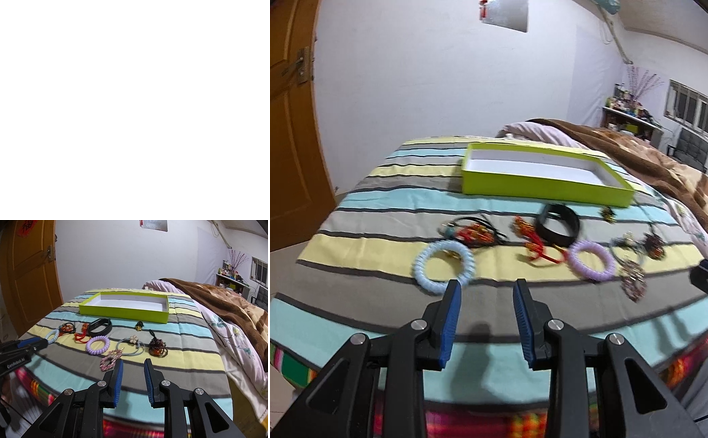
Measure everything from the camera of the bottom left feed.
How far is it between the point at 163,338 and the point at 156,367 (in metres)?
0.082

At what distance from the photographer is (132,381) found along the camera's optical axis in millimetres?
154

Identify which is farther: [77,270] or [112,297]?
[77,270]

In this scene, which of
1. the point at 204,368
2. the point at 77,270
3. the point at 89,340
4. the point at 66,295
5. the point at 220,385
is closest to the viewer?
the point at 220,385

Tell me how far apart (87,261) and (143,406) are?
58.62 inches

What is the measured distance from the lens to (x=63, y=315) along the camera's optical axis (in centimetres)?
34.3

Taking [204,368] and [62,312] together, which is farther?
[62,312]

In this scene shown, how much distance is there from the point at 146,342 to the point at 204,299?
1.981ft

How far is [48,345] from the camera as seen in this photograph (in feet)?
0.714

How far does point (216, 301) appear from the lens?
1.797 ft

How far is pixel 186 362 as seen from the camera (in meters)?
0.181

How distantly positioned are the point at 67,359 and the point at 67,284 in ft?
4.625

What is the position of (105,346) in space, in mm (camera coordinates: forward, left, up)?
(208, 54, -34)

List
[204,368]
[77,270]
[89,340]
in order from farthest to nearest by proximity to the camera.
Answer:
[77,270]
[89,340]
[204,368]

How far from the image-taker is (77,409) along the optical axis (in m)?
0.058

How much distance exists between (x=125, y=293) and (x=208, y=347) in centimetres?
34.7

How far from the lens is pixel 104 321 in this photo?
28.8 centimetres

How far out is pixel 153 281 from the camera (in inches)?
31.29

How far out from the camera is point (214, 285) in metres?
1.780

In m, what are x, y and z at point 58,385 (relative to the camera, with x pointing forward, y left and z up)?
(0.133, 0.124, -0.091)

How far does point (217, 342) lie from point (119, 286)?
1.325 metres

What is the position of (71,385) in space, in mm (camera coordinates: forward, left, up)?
(139, 98, -88)

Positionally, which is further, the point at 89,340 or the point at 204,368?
the point at 89,340
